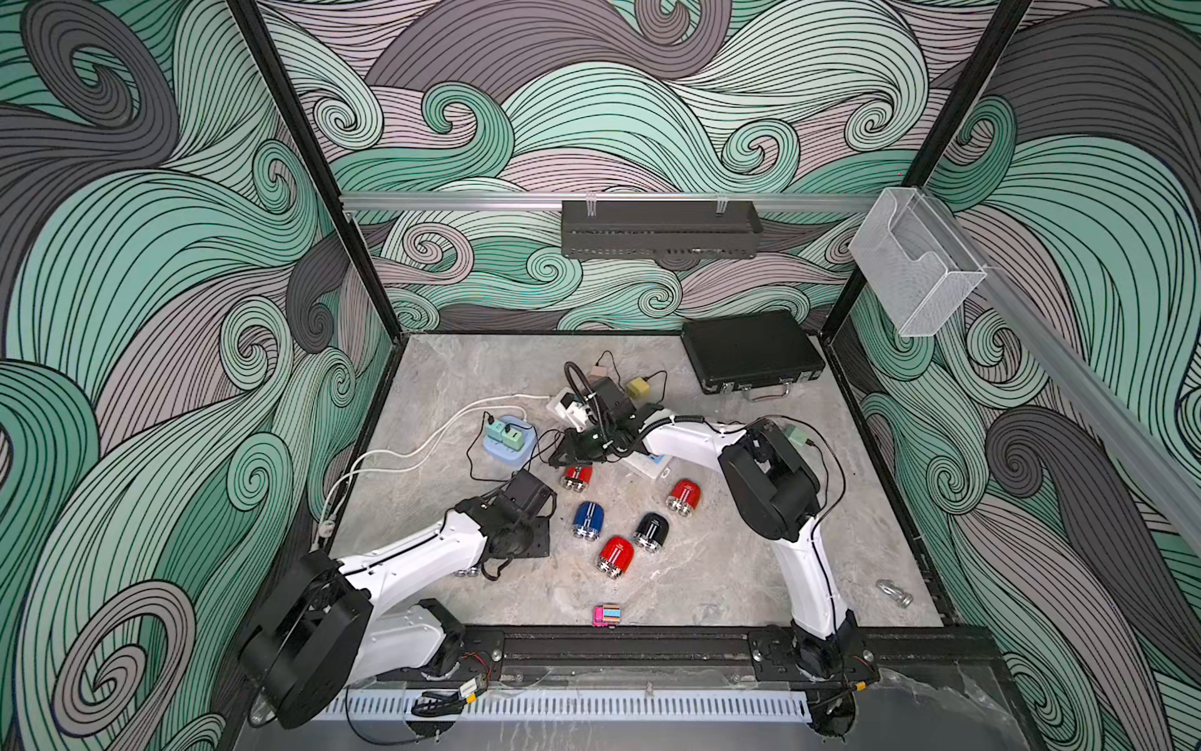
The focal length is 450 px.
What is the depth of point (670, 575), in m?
0.84
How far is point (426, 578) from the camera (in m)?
0.52
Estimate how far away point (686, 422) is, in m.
0.68
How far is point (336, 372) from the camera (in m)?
1.01
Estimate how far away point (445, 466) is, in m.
0.99
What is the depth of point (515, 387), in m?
1.13
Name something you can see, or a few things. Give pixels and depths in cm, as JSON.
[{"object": "red shaver front", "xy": [617, 555], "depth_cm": 82.9}, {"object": "pink striped small box", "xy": [602, 616], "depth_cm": 76.6}, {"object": "black shaver", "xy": [652, 533], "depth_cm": 85.5}]
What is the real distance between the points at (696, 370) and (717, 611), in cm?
53.9
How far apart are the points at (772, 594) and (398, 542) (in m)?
0.65
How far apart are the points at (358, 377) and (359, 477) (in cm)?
25.6
